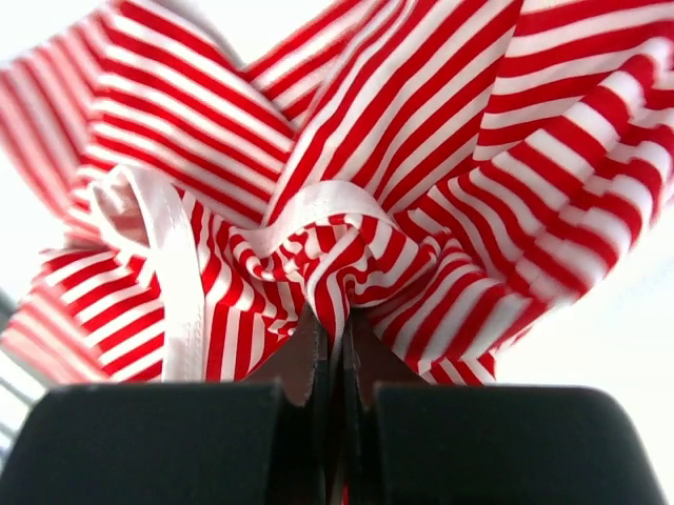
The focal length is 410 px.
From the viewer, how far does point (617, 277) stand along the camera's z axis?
0.160m

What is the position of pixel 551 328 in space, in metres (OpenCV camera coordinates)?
(0.087, 0.030, 0.170)

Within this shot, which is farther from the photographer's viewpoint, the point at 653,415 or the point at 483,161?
the point at 653,415

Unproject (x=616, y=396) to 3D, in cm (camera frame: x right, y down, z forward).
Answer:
(11.9, 6.0, 17.7)

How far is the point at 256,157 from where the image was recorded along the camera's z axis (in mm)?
150

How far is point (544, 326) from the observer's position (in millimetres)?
170

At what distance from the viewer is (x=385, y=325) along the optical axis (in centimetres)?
12.7

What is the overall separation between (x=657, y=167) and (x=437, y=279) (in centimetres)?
6.9

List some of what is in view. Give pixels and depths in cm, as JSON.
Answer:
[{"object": "red-and-white cloth", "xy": [347, 158], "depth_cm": 13.4}]

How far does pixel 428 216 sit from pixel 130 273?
0.389 feet

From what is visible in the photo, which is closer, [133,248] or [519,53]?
[519,53]

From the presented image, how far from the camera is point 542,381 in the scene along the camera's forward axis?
0.178 meters

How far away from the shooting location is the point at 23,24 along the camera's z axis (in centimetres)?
15.5

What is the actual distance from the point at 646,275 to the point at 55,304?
23.6 cm

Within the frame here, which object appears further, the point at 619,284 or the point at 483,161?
the point at 619,284

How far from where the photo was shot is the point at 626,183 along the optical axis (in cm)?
11.8

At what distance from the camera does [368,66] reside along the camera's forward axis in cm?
13.1

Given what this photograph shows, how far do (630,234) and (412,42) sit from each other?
8.6 centimetres
